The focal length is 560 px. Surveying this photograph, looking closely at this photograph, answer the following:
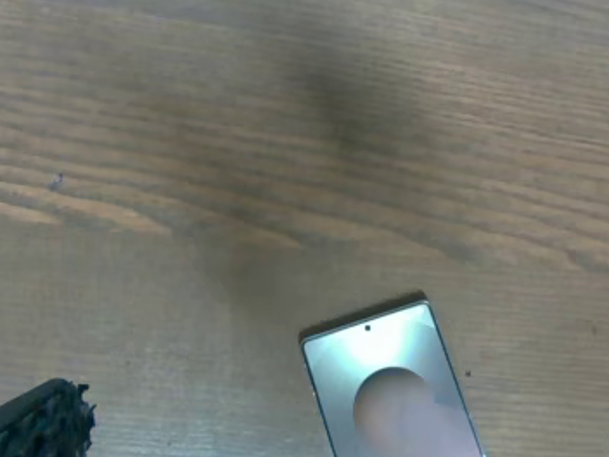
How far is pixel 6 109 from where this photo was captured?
337 millimetres

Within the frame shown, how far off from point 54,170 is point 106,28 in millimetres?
97

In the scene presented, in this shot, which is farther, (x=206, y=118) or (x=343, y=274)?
(x=206, y=118)

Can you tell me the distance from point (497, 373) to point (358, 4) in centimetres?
25.4

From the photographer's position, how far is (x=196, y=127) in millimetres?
343

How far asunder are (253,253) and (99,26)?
0.173 metres

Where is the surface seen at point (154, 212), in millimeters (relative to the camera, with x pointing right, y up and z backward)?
(-83, 9, -327)

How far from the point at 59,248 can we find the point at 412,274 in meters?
0.196

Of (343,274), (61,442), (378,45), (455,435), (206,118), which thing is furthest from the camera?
(378,45)

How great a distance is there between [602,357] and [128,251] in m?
0.281

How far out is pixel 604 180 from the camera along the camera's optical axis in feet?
1.158

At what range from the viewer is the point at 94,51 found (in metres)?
0.352

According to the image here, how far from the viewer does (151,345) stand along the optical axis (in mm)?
306

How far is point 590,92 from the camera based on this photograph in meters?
0.372

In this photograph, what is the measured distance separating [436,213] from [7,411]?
285 millimetres

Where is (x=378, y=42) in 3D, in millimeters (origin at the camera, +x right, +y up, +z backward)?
(49, 124, -369)

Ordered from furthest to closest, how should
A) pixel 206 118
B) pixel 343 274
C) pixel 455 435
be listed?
pixel 206 118 > pixel 343 274 > pixel 455 435

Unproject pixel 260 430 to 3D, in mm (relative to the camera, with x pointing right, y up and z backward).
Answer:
(-22, -105, -298)

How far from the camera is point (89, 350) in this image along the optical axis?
0.996 feet

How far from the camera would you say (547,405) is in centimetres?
31.1

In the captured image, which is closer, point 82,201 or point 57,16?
point 82,201

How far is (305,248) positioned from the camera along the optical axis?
32.7 centimetres
